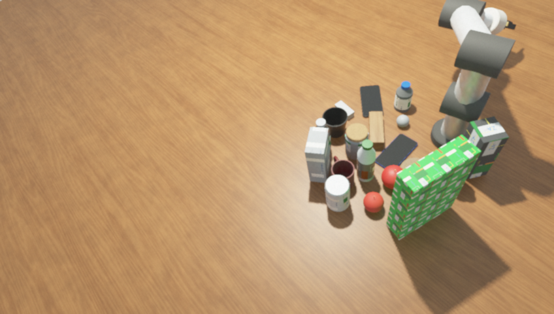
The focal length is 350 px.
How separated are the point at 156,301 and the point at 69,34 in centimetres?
163.8

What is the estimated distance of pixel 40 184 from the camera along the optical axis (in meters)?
1.382

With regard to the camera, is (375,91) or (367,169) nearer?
(367,169)

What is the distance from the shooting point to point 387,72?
140.3 cm

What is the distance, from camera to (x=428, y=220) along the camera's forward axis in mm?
1037

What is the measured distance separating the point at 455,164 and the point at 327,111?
525 millimetres

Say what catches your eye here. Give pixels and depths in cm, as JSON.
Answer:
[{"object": "phone", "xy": [370, 99], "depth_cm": 132.8}, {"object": "can", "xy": [337, 193], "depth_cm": 102.3}, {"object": "bottle", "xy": [366, 161], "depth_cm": 105.3}]

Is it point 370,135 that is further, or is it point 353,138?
point 370,135

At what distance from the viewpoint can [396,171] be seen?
1075 mm

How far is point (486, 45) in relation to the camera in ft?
2.824

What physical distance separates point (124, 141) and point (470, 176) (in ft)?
4.169

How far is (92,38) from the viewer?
189.8 cm

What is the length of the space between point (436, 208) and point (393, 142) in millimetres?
301

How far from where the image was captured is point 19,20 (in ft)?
7.048

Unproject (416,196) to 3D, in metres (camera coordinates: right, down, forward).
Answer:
(0.322, 0.091, 0.816)

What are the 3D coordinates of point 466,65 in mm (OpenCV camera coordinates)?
(486, -233, 903)

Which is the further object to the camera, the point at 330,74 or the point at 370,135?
the point at 330,74

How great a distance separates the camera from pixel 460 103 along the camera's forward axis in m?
1.010
